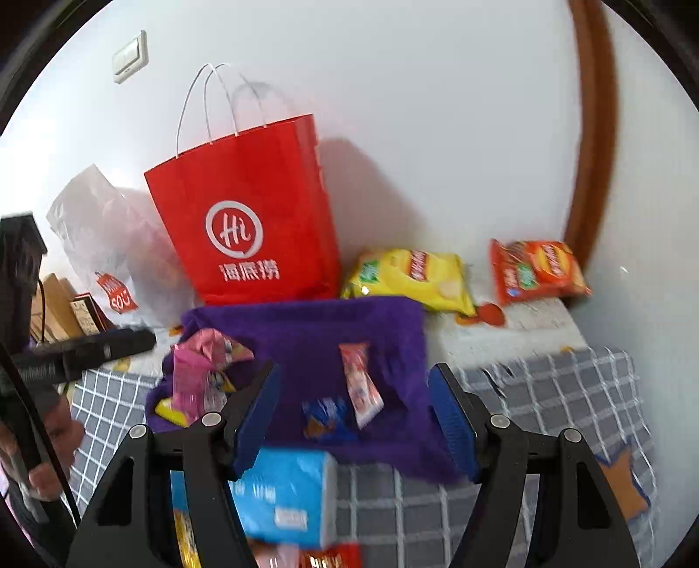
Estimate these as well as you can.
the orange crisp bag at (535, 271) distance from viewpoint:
14.5 inches
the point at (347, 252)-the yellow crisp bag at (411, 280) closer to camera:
the yellow crisp bag at (411, 280)
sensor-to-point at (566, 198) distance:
14.6 inches
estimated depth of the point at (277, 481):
6.8 inches
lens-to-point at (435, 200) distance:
15.7 inches
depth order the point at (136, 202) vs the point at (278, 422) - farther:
the point at (136, 202)
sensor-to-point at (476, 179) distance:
14.6 inches
